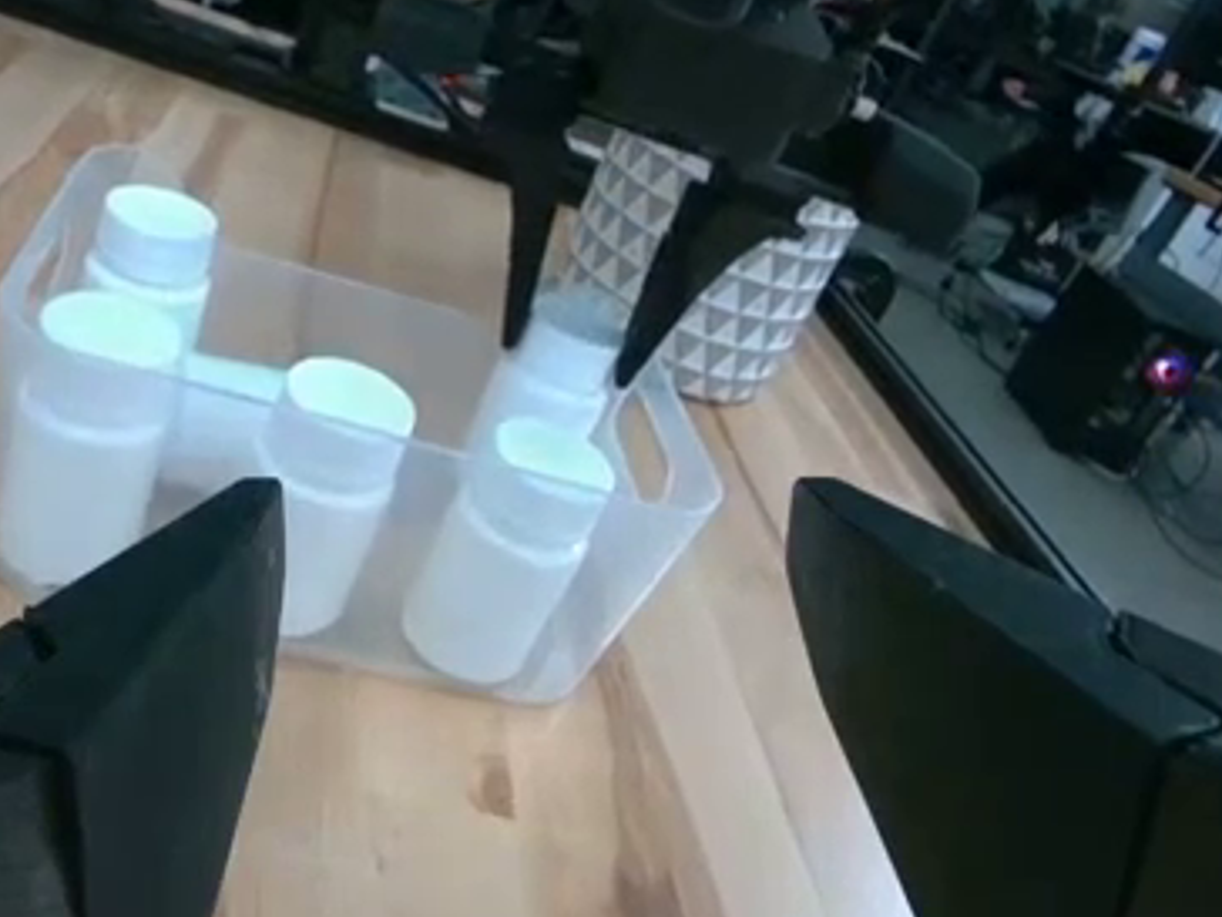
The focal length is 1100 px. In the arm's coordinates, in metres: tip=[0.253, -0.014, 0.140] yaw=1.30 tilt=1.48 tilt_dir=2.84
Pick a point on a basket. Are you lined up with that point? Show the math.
Basket: at (350, 525)
Going straight down, the gripper lands: below the picture
Gap right in the picture ≈ -0.005 m
Gap up in the picture ≈ 0.142 m
Picture right, in the arm's axes = (cos(yaw), sin(yaw)) = (cos(1.30), sin(1.30)) = (0.267, 0.964)
Picture up, in the arm's axes = (-sin(yaw), cos(yaw)) = (-0.964, 0.267)
Move = gap right · picture right + gap up · picture up = -0.005 · (0.267, 0.964) + 0.142 · (-0.964, 0.267) = (-0.138, 0.033) m
New position = tip + move = (0.253, -0.014) + (-0.138, 0.033) = (0.115, 0.019) m
Length of the move = √((-0.138)² + 0.033²) = 0.142 m
Lined up (within 0.02 m)? 0.142 ≥ 0.02, so no
